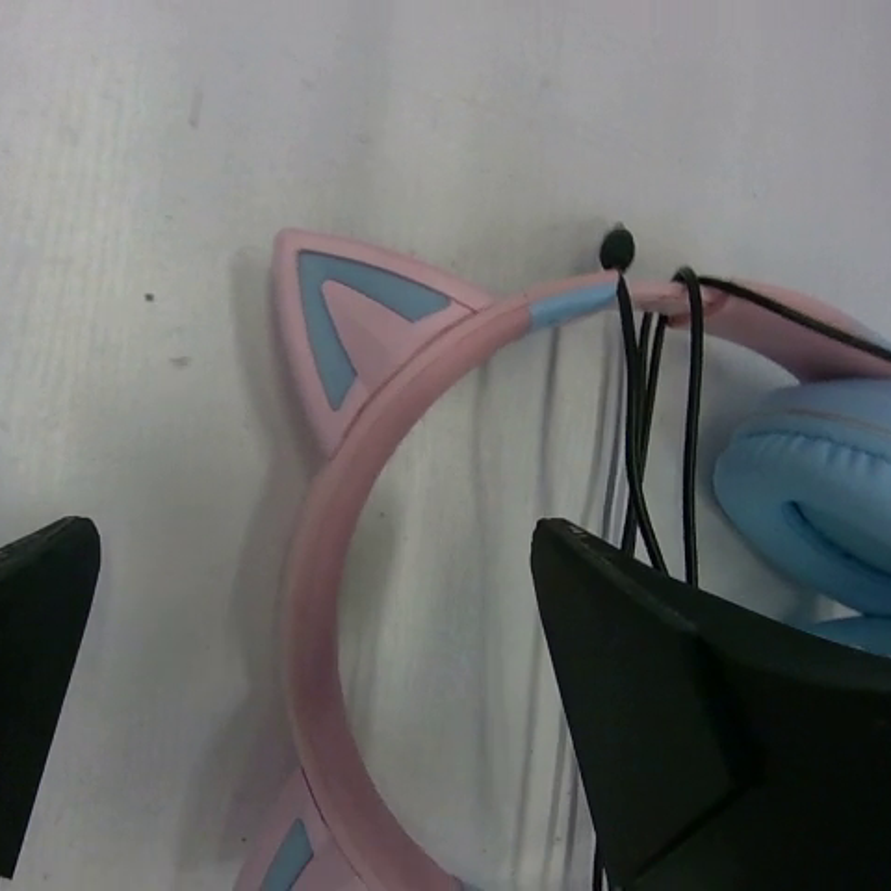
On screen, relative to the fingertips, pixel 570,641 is lower.
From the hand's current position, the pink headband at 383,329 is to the right.
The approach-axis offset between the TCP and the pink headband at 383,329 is 51 mm.
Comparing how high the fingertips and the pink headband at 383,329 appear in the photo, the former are lower.
